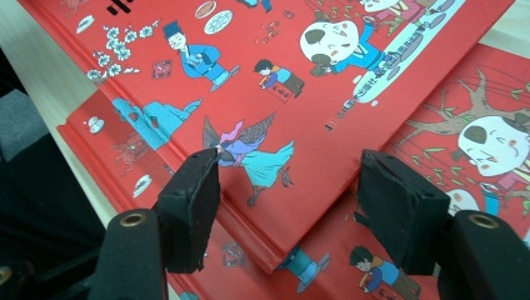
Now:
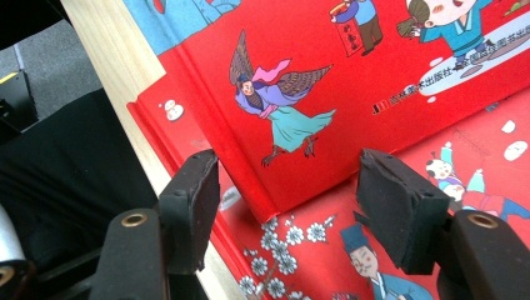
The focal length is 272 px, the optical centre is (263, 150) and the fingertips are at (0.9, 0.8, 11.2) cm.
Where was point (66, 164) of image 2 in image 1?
[22, 201]
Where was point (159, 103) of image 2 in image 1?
[85, 121]
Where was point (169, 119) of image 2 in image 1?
[92, 132]
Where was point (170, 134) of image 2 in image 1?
[93, 145]
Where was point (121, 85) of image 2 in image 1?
[60, 116]
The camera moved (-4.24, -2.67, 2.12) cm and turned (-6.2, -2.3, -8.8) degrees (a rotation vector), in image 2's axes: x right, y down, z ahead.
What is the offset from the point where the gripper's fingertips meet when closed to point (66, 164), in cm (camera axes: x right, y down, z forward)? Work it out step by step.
In image 1: (22, 201)
Lens distortion: small
Corrected for the turn = (22, 201) rotated by (6.2, 2.3, 8.8) degrees = (40, 135)
Disparity in y = 135 - 164 = -29 px
Pixels from centre = 135 - 150 = -15 px
Depth = (focal length · move down - pixels from centre · move ahead) / disparity = (272 · (-2.67) - (-15) · 2.12) / (-29) = (-726.24 - (-31.8)) / (-29) = -694.44 / (-29) = 23.9 cm
Right of the camera ≈ -17.5 cm
Down from the camera ≈ 1.3 cm
From the fingertips = (right, down, depth) - fingertips = (-17.5, 1.3, 23.9) - (0.9, 0.8, 11.2) = (-18.4, 0.5, 12.7) cm
Would the fingertips close on that exact spot? no
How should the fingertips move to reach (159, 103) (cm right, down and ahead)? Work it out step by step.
In image 1: (85, 121)
Lens distortion: small
Corrected for the turn = (85, 121) rotated by (6.2, 2.3, 8.8) degrees = (105, 66)
Disparity in x = 105 - 159 = -54 px
Pixels from centre = 105 - 263 = -158 px
Depth = (focal length · move right - pixels from centre · move ahead) / disparity = (272 · (-4.24) - (-158) · 2.12) / (-54) = (-1153.28 - (-334.96)) / (-54) = -818.32 / (-54) = 15.2 cm
Right of the camera = (x - centre x) · depth / focal length = (159 - 263) · 15.2 / 272 = -5.8 cm
Down from the camera = (y - centre y) · depth / focal length = (103 - 150) · 15.2 / 272 = -2.6 cm
From the fingertips = (right, down, depth) - fingertips = (-5.8, -2.6, 15.2) - (0.9, 0.8, 11.2) = (-6.7, -3.4, 4.0) cm
Would the fingertips close on that exact spot? no
